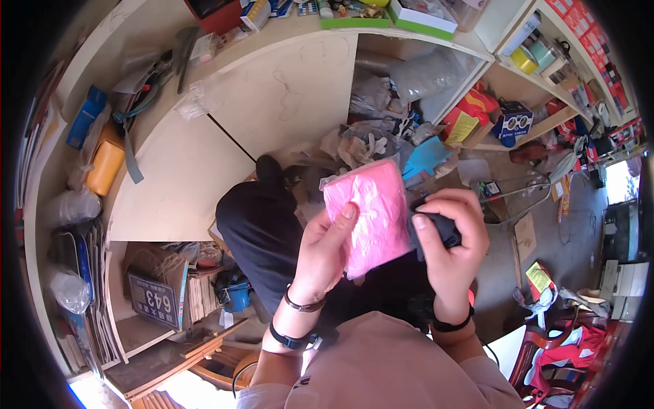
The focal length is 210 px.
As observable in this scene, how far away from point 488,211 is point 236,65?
1.496 metres

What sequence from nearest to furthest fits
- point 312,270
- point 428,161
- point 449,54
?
point 312,270 → point 449,54 → point 428,161

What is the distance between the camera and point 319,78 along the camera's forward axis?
1.685 ft

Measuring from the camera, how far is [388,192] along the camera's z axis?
0.216m

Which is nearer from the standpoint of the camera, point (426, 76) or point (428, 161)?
point (426, 76)

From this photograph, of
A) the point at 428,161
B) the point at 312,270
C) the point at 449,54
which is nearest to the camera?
the point at 312,270

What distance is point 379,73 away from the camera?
28.61 inches

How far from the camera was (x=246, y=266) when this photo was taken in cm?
37.8

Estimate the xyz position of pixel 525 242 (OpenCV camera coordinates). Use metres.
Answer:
(1.503, 0.296, 1.130)

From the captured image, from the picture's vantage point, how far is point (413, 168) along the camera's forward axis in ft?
2.703

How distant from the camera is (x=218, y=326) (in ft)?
3.347

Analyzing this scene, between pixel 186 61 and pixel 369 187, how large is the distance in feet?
1.658

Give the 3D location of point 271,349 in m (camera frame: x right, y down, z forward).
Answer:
(-0.114, 0.257, 0.297)

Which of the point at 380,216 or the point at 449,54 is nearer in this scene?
the point at 380,216

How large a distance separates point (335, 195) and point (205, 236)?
0.825 metres

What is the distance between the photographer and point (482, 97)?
26.00 inches

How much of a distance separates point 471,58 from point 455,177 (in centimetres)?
84.9

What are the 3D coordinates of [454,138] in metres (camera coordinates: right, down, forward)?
(0.697, -0.387, 1.044)

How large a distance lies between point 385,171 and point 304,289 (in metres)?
0.162

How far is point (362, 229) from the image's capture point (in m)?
0.231

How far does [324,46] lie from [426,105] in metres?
0.637

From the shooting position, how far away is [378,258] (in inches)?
9.76

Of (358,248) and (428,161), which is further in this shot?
(428,161)
